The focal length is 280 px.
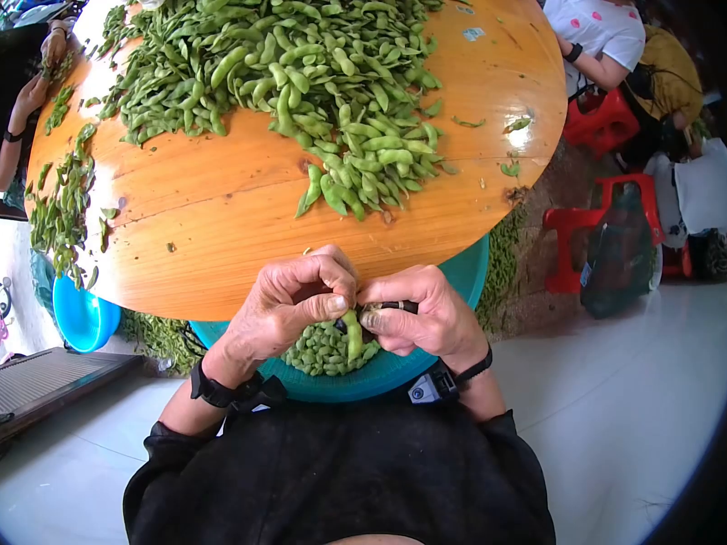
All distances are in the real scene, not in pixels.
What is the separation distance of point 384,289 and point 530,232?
48.98 inches

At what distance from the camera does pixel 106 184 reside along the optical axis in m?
0.240

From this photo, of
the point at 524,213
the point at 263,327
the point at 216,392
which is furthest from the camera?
the point at 524,213

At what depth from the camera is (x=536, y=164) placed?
0.304m

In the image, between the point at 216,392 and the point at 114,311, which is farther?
the point at 114,311

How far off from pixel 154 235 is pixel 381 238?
26.2cm

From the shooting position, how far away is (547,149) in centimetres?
30.5

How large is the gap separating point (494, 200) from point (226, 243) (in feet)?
1.005

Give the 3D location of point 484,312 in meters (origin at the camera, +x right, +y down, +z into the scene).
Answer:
(0.535, 0.177, 1.140)

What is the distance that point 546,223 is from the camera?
3.774 ft

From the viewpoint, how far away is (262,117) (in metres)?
0.263

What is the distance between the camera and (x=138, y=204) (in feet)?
0.815

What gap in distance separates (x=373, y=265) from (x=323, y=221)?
68mm

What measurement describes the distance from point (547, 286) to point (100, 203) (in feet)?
5.321

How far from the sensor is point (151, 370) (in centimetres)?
94.6

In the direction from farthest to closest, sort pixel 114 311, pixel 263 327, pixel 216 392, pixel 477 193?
1. pixel 114 311
2. pixel 477 193
3. pixel 216 392
4. pixel 263 327

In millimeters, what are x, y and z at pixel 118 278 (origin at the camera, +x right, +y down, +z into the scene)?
(-305, 13, 250)

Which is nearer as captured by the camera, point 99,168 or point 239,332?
point 239,332

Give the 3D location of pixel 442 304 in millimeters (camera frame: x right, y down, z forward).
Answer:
(65, 27, 222)

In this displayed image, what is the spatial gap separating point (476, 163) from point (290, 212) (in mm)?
222

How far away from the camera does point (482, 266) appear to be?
0.344 meters

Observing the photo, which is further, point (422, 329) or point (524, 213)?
point (524, 213)

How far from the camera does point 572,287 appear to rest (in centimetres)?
114.1
